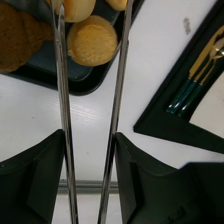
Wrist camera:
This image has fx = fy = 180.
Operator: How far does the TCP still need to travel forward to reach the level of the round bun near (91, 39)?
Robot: ~13.6 centimeters
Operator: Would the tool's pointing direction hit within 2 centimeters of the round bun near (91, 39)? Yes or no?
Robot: yes
